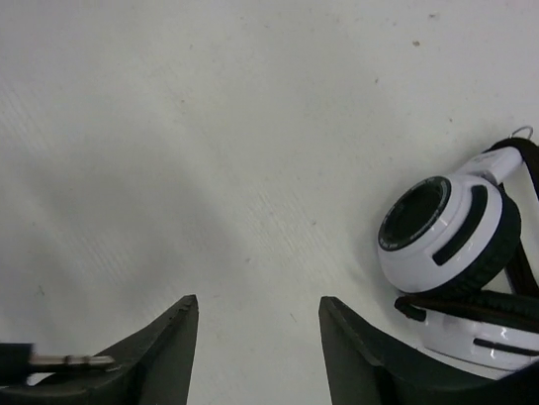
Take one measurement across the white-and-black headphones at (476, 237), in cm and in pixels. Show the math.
Actual span: about 15.3 cm
Edge pixels: (476, 156), (476, 362)
Span in pixels = 362 - 156 = 206 px
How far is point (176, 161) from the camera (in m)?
0.311
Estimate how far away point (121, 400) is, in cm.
6.8
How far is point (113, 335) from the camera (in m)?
0.316
